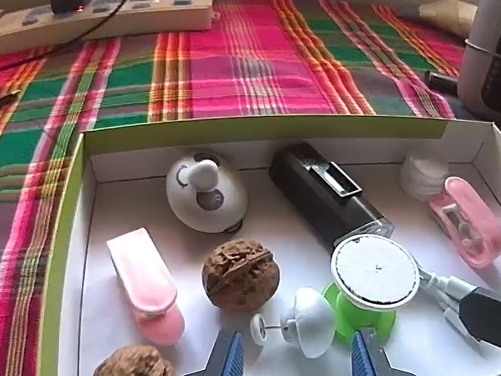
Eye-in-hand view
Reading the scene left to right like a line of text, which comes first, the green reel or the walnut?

the walnut

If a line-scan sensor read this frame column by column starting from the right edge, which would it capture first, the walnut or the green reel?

the green reel

